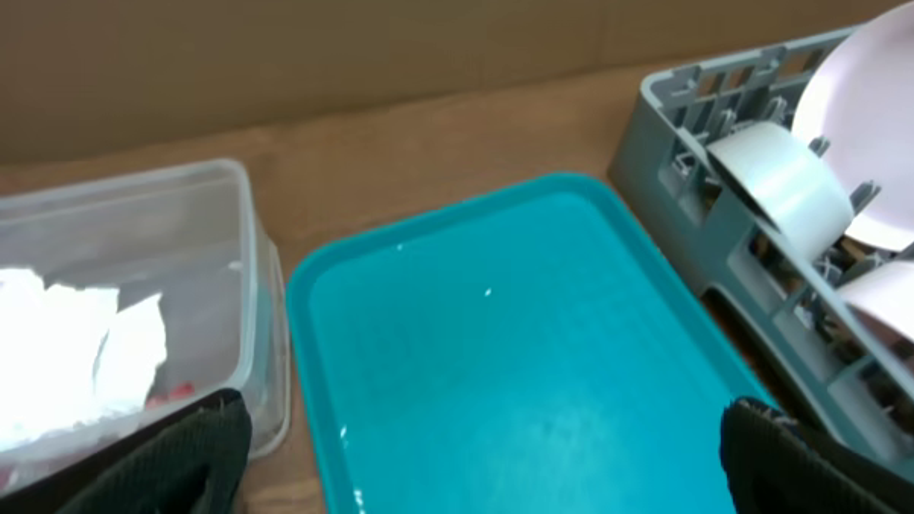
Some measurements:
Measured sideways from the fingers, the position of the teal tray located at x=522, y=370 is 1.0 in to the right.
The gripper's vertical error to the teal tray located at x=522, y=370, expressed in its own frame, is 7.1 in down.
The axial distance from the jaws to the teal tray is 8.8 in.
